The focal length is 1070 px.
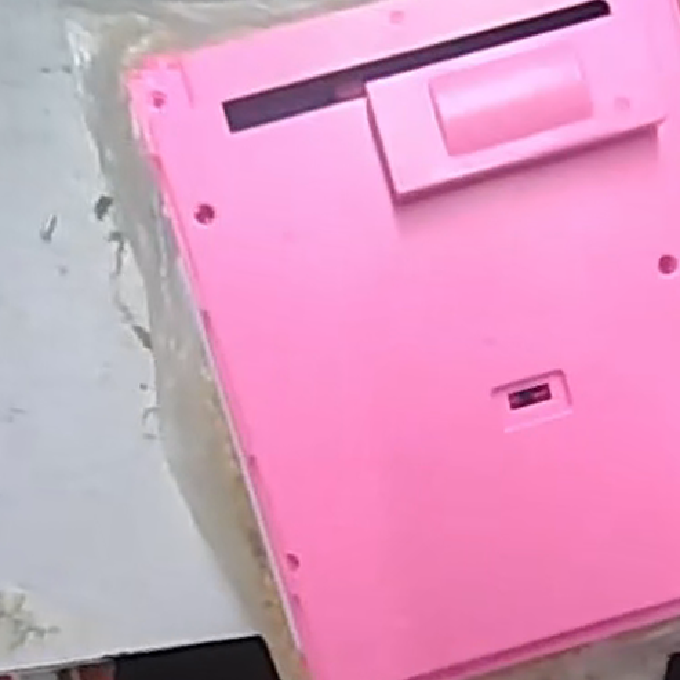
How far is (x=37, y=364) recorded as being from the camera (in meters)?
0.312

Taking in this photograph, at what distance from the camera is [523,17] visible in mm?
236

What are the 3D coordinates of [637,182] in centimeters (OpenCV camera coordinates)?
(6.8, -3.6, 23.6)

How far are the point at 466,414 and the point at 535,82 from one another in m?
0.075

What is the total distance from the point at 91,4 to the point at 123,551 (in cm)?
14.6

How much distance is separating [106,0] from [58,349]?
96 mm

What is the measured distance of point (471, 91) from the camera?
22.2 centimetres

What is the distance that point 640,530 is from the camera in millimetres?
241

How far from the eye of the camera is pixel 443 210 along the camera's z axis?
23.9 cm

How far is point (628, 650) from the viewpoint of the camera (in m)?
0.268

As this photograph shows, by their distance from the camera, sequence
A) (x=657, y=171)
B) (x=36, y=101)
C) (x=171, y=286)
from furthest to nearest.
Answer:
(x=36, y=101) → (x=171, y=286) → (x=657, y=171)

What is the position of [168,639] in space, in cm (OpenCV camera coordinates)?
(-4.7, 8.6, 31.1)

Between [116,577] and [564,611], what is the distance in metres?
0.134

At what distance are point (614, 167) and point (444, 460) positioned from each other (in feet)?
0.252

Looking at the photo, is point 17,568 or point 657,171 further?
point 17,568

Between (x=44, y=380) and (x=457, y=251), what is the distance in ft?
0.438

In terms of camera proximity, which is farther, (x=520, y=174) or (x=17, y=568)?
(x=17, y=568)

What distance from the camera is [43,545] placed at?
0.316m

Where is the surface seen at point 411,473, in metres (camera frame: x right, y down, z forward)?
(0.017, 0.031, 0.245)

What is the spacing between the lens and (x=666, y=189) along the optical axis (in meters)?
0.235

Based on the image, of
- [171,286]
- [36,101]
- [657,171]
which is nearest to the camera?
[657,171]

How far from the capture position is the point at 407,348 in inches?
9.56

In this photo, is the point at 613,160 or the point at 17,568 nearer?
the point at 613,160
